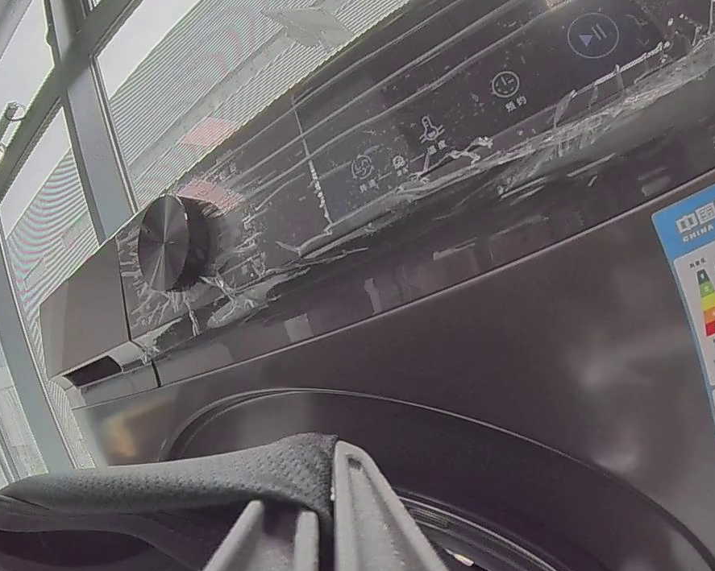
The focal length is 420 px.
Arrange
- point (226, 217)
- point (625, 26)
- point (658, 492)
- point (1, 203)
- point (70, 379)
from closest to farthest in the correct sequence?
1. point (625, 26)
2. point (658, 492)
3. point (226, 217)
4. point (70, 379)
5. point (1, 203)

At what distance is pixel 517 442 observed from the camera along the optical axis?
0.598 ft

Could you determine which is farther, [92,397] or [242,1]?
[242,1]

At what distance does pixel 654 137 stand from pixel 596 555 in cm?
19.5

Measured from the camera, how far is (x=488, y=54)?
0.474ft

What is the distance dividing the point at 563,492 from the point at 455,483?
0.053m

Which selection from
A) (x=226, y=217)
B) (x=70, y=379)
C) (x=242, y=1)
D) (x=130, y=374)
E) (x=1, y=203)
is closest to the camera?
(x=226, y=217)

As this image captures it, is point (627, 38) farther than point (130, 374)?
No

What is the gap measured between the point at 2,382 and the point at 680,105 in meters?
3.103

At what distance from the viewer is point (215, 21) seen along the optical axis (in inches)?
42.47

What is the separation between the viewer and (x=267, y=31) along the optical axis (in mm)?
1025

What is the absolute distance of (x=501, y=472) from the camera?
0.626 feet

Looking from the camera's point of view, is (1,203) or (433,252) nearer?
(433,252)

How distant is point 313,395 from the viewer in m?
0.227

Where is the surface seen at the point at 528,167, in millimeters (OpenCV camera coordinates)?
(64, -42, 146)

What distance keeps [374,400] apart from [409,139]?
12.6 cm

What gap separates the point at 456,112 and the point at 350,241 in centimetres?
7.1

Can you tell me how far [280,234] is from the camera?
203 mm

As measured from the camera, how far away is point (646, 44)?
115mm

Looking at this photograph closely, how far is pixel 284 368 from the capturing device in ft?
0.750

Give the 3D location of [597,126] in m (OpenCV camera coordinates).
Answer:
(0.087, -0.054, 0.132)

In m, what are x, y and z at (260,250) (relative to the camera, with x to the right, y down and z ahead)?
(-0.049, -0.017, 0.209)

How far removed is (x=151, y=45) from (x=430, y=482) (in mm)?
1533
